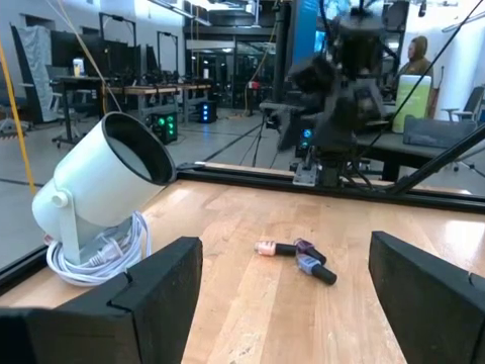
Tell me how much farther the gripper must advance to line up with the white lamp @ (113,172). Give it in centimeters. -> 23.3 centimeters.
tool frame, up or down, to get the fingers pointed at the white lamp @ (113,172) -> Down.
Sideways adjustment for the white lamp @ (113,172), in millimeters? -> 160 millimeters to the left.
